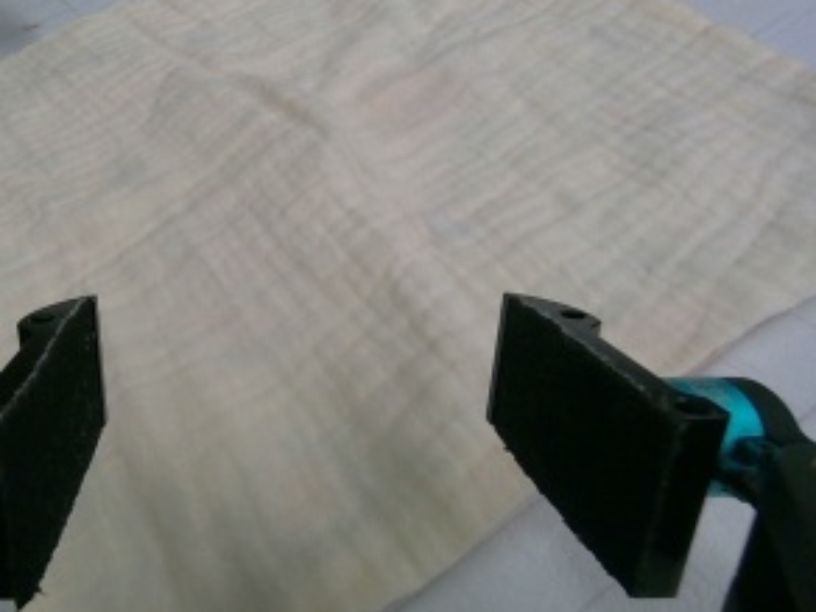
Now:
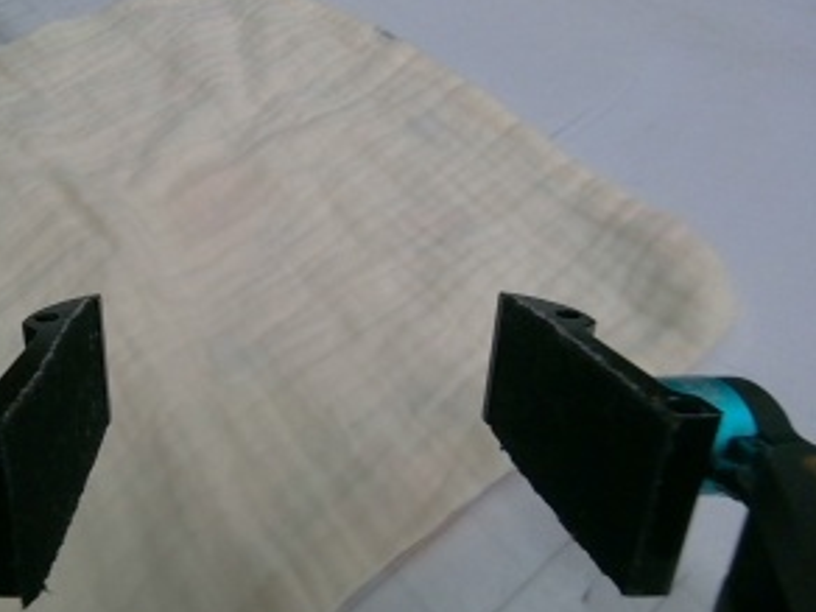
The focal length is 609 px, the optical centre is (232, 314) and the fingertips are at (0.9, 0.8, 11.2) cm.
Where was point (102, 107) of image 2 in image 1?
[273, 32]
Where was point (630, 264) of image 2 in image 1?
out of view
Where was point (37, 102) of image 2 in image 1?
[209, 30]
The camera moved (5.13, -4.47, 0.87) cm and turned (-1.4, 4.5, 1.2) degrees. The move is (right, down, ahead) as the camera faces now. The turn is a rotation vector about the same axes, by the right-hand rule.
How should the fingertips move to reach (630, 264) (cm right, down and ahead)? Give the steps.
Same point in image 1: out of view, so can't triangulate
Estimated depth ~ 18.4 cm
Right of the camera ~ 12.2 cm
Down from the camera ~ -1.5 cm
Offset = (right, down, depth) - fingertips = (12.2, -1.5, 18.4) - (0.9, 0.8, 11.2) = (11.3, -2.3, 7.2) cm
Between the fingers? no
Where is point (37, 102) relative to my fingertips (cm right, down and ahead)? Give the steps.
Same point in image 1: (209, 30)
Lens distortion: small
Without the rotation = (209, 30) rotated by (1.4, -4.5, -1.2) degrees = (154, 11)
Shift in x = 154 - 37 = 117 px
Pixels from centre = 154 - 232 = -78 px
Depth = (focal length * move right - pixels from centre * move ahead) / shift = (609 * 5.13 - (-78) * 0.87) / 117 = (3124.17 - (-67.86)) / 117 = 3192.03 / 117 = 27.3 cm
Right of the camera = (x - centre x) * depth / focal length = (37 - 232) * 27.3 / 609 = -8.7 cm
Down from the camera = (y - centre y) * depth / focal length = (102 - 314) * 27.3 / 609 = -9.5 cm
Offset = (right, down, depth) - fingertips = (-8.7, -9.5, 27.3) - (0.9, 0.8, 11.2) = (-9.6, -10.3, 16.1) cm
Between the fingers? no
